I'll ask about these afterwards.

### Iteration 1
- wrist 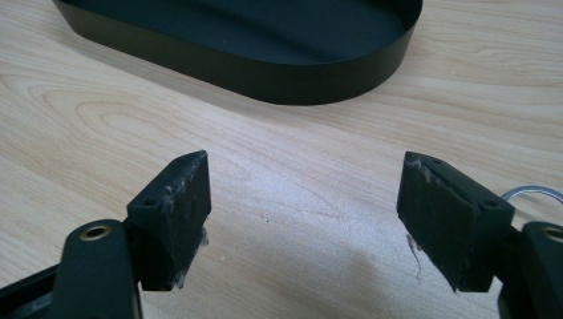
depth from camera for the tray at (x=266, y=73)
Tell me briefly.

Estimated at 6.2in.

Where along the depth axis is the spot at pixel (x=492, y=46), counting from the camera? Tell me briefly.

Around 7.8in.

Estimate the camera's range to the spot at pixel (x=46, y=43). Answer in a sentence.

I'd say 8.7in.


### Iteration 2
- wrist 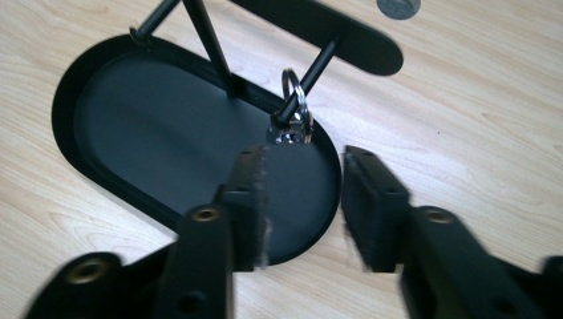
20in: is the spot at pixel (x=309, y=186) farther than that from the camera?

no

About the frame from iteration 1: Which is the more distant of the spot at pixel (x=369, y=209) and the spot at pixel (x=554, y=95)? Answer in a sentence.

The spot at pixel (x=554, y=95), it's more distant.

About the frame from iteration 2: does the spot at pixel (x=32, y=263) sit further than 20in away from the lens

no

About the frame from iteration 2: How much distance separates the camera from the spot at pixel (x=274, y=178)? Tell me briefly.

Somewhere near 11.5in.

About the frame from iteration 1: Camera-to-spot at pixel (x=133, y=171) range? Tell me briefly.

Roughly 5.9in from the viewpoint.

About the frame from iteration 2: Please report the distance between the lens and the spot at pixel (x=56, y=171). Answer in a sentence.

The spot at pixel (x=56, y=171) sits about 11.7in away.

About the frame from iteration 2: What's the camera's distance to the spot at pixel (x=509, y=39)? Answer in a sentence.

It's about 12.4in away.

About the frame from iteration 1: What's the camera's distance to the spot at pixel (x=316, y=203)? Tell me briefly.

5.3in.

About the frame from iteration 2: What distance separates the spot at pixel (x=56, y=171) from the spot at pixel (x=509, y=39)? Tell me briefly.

19.9in

